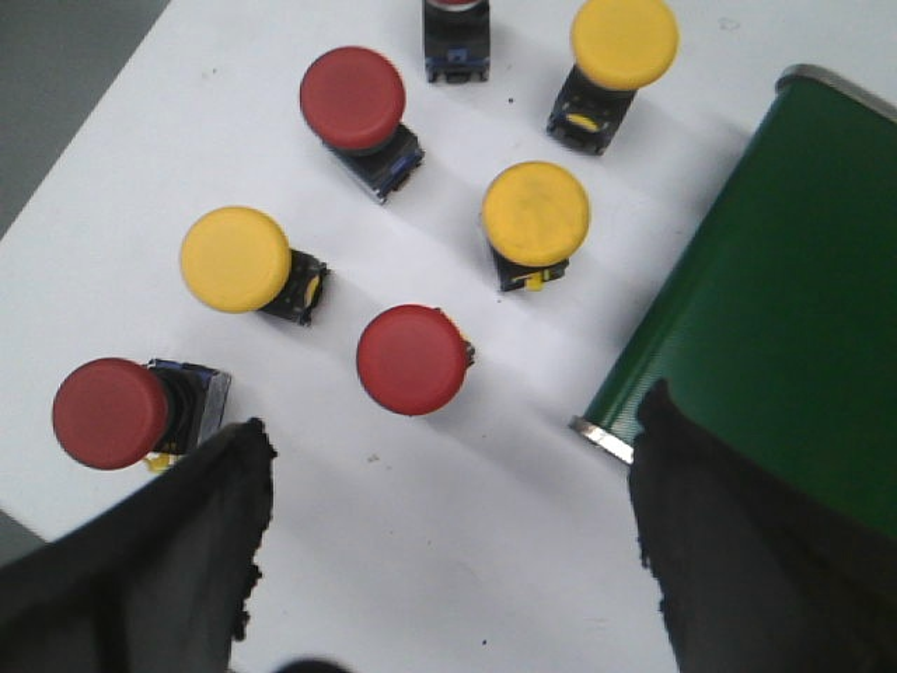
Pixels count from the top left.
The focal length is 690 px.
Input: How wide should I open the fingers to get around the yellow button @ 234,251?
(A) 9 mm (B) 38 mm (C) 4 mm (D) 18 mm
Output: (B) 38 mm
Input: What is the distance between the red button @ 110,405 and the yellow button @ 234,251, measured point to point?
(A) 43 mm (B) 18 mm (C) 28 mm (D) 66 mm
Output: (D) 66 mm
